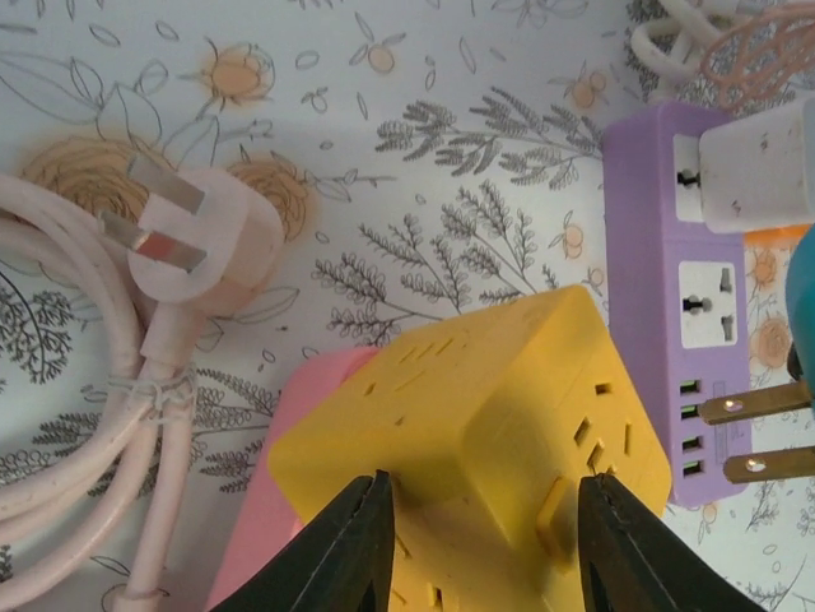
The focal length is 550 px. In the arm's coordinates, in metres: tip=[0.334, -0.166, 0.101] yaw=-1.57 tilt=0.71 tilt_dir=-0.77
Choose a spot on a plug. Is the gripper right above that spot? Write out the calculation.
Plug: pixel (771, 188)
Going straight down, the gripper lands at: (485, 503)
Gap right in the picture ≈ 0.137 m
Gap up in the picture ≈ 0.079 m
Picture right, in the arm's axes = (cos(yaw), sin(yaw)) = (cos(-1.57), sin(-1.57)) = (0.001, -1.000)
Picture up, in the arm's axes = (-sin(yaw), cos(yaw)) = (1.000, 0.001)
Move = gap right · picture right + gap up · picture up = 0.137 · (0.001, -1.000) + 0.079 · (1.000, 0.001) = (0.079, -0.137) m
New position = tip + move = (0.334, -0.166) + (0.079, -0.137) = (0.413, -0.303) m
Distance to move = √(0.079² + (-0.137)²) = 0.158 m
Lined up (within 0.02 m)? 0.158 ≥ 0.02, so no
